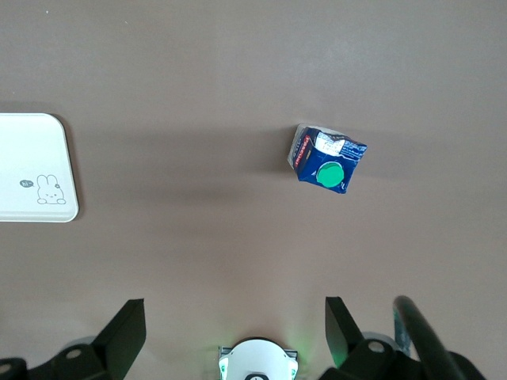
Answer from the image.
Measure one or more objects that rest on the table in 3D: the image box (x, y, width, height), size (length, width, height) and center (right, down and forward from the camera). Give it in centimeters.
blue milk carton: [288, 124, 79, 70], [7.5, 7.1, 20.5], [9.7, -6.5, 47.0] cm

